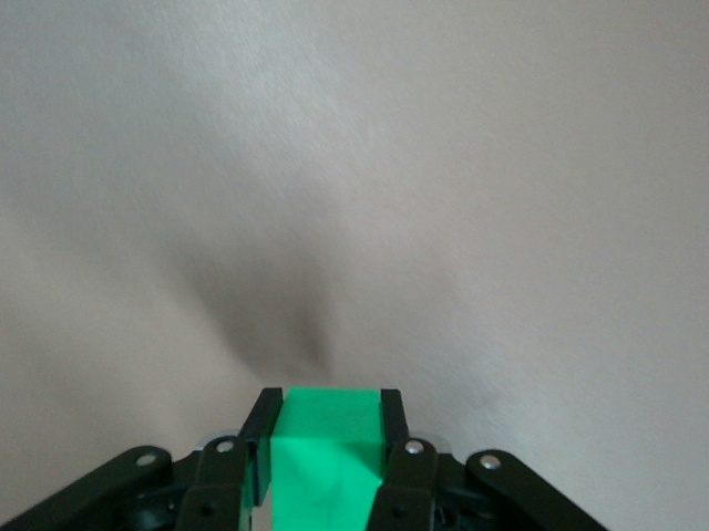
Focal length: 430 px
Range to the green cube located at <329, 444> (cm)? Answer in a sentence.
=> The green cube located at <329, 444> is at a depth of 11.9cm.
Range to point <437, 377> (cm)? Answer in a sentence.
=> Point <437, 377> is at a depth of 20.4cm.
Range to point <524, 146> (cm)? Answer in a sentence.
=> Point <524, 146> is at a depth of 18.9cm.
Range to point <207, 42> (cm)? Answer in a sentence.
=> Point <207, 42> is at a depth of 17.5cm.
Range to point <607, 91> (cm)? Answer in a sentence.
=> Point <607, 91> is at a depth of 18.6cm.
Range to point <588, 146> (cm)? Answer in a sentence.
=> Point <588, 146> is at a depth of 19.0cm.
